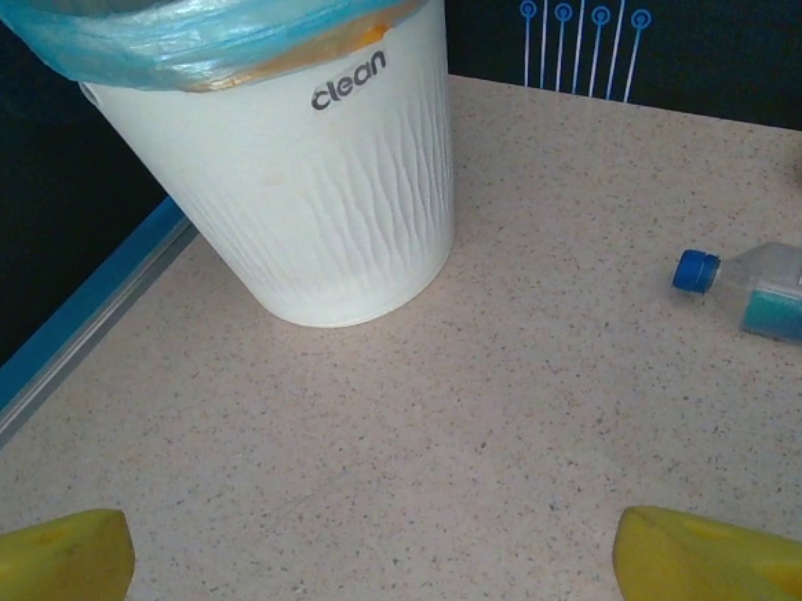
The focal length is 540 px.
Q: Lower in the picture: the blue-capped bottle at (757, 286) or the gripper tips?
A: The gripper tips.
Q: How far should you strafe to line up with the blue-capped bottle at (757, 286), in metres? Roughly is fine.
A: 0.27 m right.
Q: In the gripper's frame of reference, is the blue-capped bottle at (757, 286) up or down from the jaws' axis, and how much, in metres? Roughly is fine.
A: 0.06 m down.
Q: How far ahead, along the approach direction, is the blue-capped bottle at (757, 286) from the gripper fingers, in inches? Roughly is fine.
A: Approximately 11 in.
